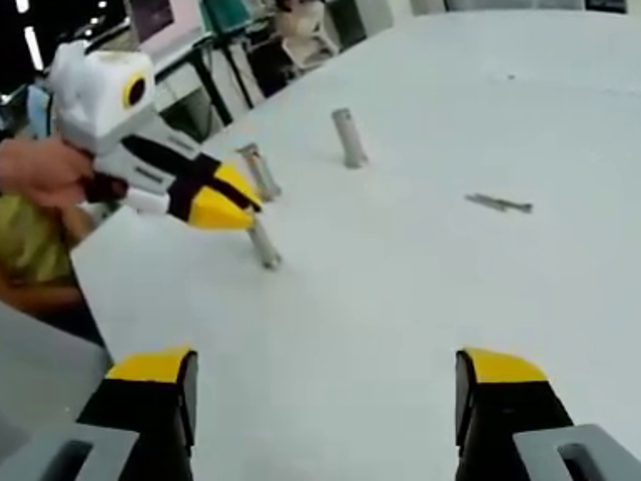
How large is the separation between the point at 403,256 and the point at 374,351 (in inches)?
3.23

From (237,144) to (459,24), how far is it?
0.684 m

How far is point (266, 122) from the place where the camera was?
1.956 feet

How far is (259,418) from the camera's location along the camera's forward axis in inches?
7.94

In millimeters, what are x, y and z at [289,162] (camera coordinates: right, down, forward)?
(-40, -99, 444)

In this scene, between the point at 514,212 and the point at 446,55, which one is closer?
the point at 514,212

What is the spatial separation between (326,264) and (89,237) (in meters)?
0.447

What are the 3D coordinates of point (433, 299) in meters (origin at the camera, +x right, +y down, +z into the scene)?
(0.075, 0.041, 0.227)

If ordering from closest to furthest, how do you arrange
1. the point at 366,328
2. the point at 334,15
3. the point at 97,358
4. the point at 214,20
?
the point at 366,328 < the point at 97,358 < the point at 214,20 < the point at 334,15

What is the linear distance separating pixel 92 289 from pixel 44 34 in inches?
217.48

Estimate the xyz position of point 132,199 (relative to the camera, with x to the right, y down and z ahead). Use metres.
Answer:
(-0.137, -0.027, 0.231)

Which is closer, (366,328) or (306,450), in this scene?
(306,450)

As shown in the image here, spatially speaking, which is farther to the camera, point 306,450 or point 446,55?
point 446,55

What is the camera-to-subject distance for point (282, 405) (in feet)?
0.671

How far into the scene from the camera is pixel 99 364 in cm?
28.1

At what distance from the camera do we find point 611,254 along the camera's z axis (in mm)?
187

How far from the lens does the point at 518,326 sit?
0.187 metres

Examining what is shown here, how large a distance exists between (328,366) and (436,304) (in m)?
0.081

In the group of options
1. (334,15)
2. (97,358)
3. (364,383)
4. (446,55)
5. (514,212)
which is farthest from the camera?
(334,15)

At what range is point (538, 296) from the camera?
7.67 inches

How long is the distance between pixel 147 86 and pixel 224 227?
0.414 ft

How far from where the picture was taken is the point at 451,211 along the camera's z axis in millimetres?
282

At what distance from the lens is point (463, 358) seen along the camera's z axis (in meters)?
0.106
